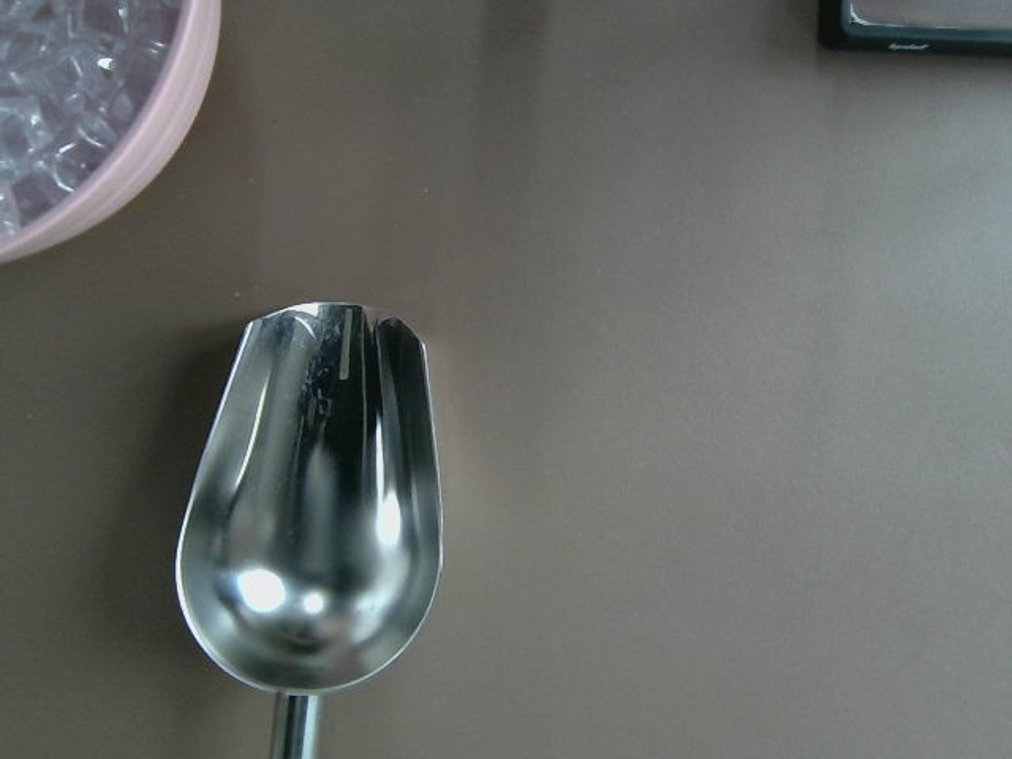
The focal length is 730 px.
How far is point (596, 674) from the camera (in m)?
0.330
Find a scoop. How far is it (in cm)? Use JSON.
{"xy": [310, 552], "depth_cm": 28.9}
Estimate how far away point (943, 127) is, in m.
0.322
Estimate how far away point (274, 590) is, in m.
0.287
